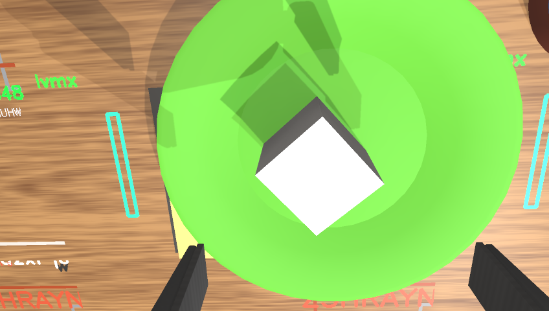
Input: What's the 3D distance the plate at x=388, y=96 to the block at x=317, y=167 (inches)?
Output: 2.4 inches.
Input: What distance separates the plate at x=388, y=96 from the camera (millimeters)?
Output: 187 millimeters.
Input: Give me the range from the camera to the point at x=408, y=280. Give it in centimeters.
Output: 20.4 centimeters.
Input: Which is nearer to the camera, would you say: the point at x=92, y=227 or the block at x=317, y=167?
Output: The block at x=317, y=167.
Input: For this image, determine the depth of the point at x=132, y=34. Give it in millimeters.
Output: 188 millimeters.
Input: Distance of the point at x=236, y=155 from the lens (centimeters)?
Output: 20.2 centimeters.
